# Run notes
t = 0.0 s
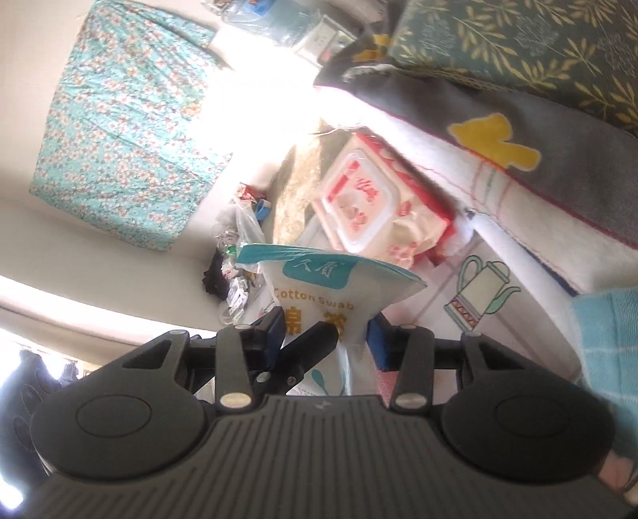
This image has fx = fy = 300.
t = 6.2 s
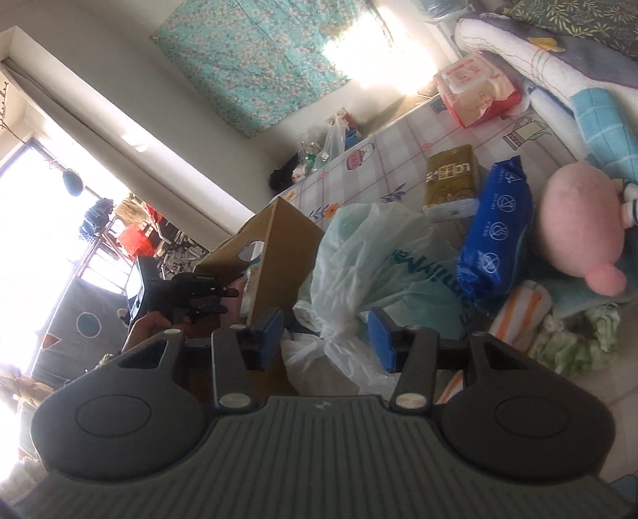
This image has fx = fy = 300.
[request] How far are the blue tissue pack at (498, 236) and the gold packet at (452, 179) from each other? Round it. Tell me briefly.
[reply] Approximately 8 centimeters.
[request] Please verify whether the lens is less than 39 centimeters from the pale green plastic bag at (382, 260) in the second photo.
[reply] yes
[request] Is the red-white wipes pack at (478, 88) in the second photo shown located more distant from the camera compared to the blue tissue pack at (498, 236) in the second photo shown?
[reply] yes
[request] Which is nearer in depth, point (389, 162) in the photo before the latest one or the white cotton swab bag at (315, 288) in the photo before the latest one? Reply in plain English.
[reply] The white cotton swab bag at (315, 288) in the photo before the latest one, it seems.
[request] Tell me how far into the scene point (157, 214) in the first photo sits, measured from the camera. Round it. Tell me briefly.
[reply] Roughly 153 centimeters from the viewpoint.
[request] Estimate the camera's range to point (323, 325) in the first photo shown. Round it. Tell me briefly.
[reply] 13 centimeters, roughly.
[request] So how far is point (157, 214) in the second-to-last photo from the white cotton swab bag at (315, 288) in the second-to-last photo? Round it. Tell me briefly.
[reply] Around 171 centimeters.
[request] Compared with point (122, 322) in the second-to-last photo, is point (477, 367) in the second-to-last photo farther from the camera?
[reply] no
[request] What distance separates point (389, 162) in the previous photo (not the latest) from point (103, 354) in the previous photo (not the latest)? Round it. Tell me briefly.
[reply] Roughly 179 centimeters in a straight line.
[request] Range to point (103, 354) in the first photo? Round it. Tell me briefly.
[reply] Roughly 125 centimeters.
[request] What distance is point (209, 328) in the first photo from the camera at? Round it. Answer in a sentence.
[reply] Its depth is about 155 centimeters.
